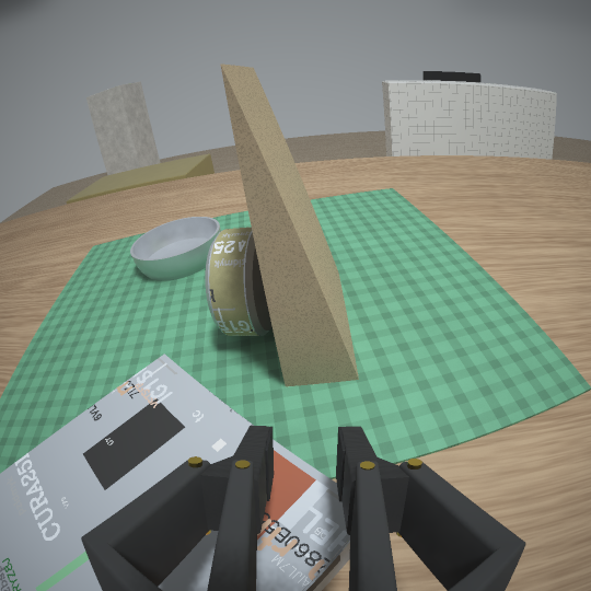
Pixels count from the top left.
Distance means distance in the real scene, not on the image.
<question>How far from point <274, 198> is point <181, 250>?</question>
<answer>301 mm.</answer>
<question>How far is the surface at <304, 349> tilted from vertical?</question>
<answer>0°.</answer>
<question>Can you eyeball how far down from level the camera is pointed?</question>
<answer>35°.</answer>
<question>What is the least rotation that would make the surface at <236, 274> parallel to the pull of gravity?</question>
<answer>40°.</answer>
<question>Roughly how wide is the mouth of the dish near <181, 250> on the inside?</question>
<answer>106 mm.</answer>
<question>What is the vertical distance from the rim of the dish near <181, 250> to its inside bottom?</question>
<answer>27 mm.</answer>
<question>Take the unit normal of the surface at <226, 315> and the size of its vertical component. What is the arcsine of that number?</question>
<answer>0°.</answer>
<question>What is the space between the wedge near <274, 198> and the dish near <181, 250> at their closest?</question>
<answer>95 mm.</answer>
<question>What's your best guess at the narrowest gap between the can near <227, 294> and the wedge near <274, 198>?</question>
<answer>4 mm.</answer>
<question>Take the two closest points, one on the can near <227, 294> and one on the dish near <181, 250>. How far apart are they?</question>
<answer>79 mm.</answer>
